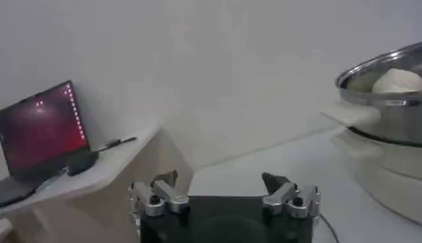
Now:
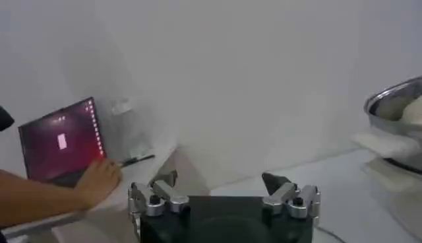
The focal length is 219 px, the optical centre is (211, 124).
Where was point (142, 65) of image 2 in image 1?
[120, 46]
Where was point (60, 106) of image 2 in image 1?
[37, 91]
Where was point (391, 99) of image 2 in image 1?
[362, 74]
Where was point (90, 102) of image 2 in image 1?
[68, 85]
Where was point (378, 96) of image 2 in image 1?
[350, 72]
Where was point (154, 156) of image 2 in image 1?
[136, 138]
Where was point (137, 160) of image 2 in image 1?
[119, 142]
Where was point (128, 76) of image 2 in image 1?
[106, 59]
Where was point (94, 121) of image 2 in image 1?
[74, 105]
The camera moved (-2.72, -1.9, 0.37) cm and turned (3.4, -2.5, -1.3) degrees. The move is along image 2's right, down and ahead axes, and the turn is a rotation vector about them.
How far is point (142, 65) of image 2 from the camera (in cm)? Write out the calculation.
In image 1: (120, 46)
Lens distortion: small
Without the rotation = (120, 46) rotated by (-3.4, 2.5, 1.3) degrees = (134, 60)
Shift in x = 134 - 142 = -8 px, too small to triangulate
Estimated depth ≈ 73.6 cm
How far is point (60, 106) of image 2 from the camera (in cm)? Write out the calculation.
In image 1: (37, 91)
Lens distortion: small
Without the rotation = (37, 91) rotated by (-3.4, 2.5, 1.3) degrees = (54, 101)
Shift in x = 54 - 60 = -6 px, too small to triangulate
Estimated depth ≈ 82.8 cm
